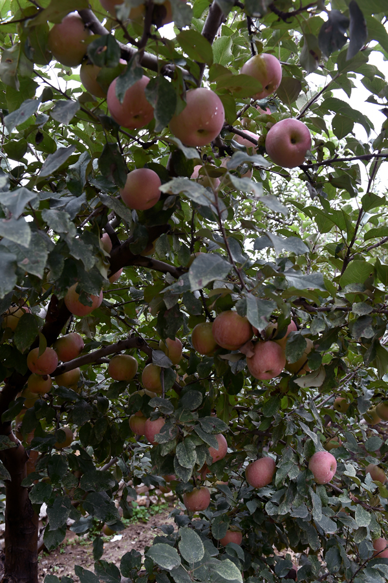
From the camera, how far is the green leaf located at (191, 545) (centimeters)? Maybe 92.8 centimeters.
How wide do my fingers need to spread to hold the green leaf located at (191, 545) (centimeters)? Something like 4.3 centimeters.
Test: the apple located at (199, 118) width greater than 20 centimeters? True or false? False
